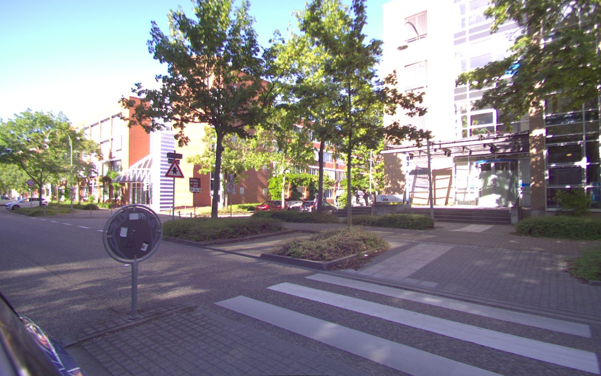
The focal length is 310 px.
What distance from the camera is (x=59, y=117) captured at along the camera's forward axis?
111ft

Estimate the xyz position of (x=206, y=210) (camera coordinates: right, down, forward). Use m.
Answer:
(-10.96, 2.76, 38.26)

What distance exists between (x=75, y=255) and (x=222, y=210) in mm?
31996

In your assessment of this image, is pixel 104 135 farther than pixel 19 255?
Yes

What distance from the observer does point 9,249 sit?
29.2ft

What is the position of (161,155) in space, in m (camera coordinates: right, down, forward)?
(-14.80, -3.36, 34.34)

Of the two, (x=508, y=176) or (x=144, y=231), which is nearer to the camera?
(x=144, y=231)

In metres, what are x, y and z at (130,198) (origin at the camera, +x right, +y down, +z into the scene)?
(-22.79, 1.53, 42.91)

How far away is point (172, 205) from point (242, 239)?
88.4ft

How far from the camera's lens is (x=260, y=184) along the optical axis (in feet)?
156

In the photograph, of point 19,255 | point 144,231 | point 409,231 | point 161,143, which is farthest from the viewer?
point 161,143

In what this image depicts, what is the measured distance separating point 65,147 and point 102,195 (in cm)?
1139

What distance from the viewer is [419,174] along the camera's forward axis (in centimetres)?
2339

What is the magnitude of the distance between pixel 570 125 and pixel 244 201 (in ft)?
122

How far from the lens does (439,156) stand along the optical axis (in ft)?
68.7

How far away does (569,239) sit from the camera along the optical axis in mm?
9312

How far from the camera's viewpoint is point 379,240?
28.6ft

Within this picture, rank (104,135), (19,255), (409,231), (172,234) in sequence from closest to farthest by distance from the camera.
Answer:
(19,255) → (172,234) → (409,231) → (104,135)

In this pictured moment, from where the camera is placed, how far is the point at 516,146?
1647 centimetres

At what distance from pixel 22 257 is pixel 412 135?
10634mm

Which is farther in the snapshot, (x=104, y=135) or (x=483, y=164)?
(x=104, y=135)

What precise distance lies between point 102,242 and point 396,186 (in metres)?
20.1

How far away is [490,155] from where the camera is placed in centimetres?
1952
